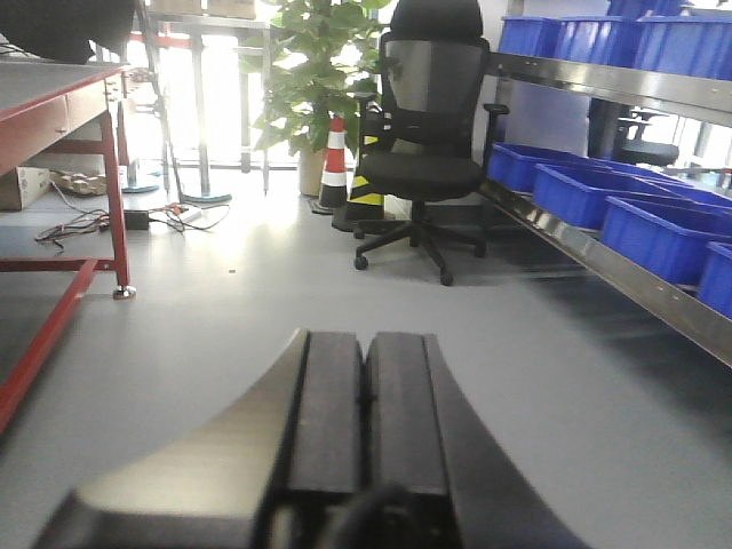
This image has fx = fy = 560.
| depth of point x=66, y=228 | 8.7ft |
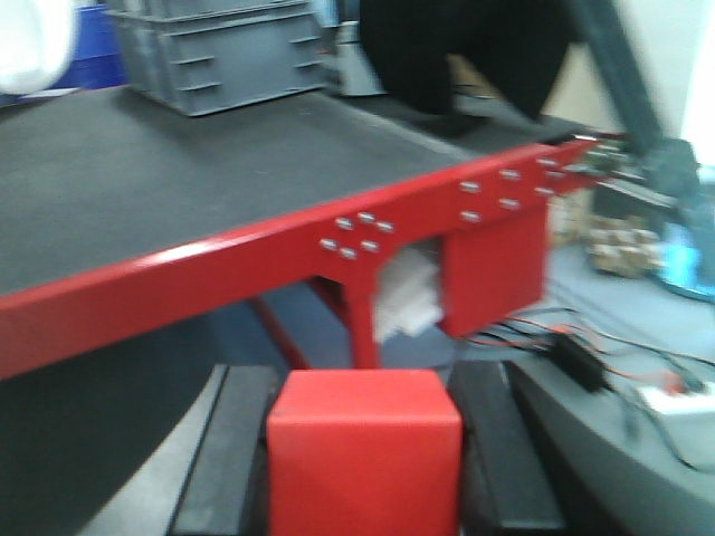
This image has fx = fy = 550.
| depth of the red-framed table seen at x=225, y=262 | 2.6ft |
